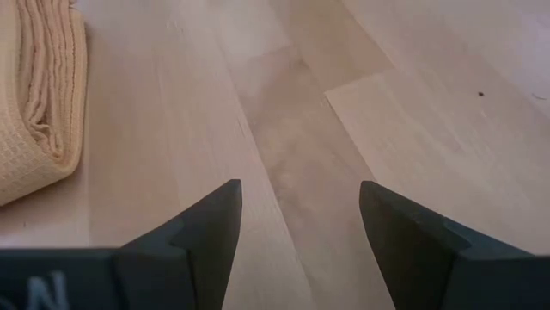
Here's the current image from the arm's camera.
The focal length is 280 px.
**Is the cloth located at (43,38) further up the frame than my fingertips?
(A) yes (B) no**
(A)

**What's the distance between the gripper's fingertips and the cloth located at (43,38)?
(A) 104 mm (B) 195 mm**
(B)

